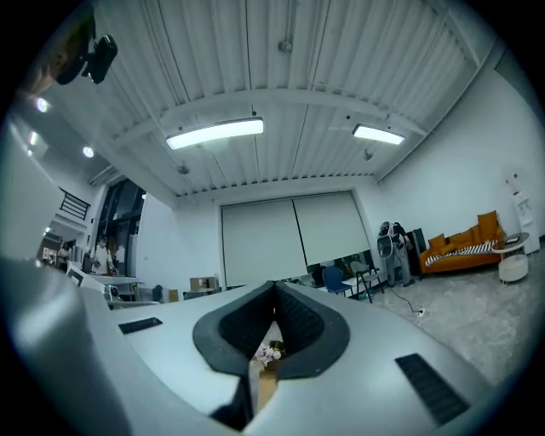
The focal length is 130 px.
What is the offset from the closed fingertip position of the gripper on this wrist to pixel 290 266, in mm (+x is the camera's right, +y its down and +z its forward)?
(356, 971, 2518)

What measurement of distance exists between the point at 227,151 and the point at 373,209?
11.914 ft

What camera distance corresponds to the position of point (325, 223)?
297.1 centimetres

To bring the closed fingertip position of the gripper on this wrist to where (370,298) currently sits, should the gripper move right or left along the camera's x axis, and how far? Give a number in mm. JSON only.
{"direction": "right", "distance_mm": 1787}

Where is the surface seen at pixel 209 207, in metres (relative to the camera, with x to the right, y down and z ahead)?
(-1.506, -0.273, 2.798)

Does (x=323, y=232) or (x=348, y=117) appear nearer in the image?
(x=348, y=117)

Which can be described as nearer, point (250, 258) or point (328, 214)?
point (250, 258)

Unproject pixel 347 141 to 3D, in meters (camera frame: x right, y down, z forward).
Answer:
(1.389, -1.464, 2.016)

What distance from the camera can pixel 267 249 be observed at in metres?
2.73

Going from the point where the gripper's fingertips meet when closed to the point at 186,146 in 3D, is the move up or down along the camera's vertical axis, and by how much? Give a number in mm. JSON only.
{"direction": "up", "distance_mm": 1185}

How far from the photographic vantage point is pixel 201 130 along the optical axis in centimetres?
116.2

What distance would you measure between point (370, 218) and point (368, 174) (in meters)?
1.35

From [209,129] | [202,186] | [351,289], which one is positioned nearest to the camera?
[209,129]

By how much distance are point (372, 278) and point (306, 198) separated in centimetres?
229.5

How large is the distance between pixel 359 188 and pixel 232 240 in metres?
3.54

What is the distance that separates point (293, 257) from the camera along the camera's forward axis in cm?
269.0

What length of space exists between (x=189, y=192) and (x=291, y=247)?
2.73 m

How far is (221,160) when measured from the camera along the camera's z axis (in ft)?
6.79

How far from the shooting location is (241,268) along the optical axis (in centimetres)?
256.8

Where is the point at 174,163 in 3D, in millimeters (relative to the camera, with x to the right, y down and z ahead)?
(-1794, -988, 1845)

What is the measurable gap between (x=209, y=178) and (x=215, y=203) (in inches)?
24.86

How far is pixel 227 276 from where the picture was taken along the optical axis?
2.50 m

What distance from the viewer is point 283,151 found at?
212.2cm

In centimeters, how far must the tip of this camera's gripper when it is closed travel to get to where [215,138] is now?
172.3

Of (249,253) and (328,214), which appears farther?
(328,214)

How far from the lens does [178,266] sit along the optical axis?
231.1 cm

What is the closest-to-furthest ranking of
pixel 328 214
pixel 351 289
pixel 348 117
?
pixel 348 117 < pixel 351 289 < pixel 328 214
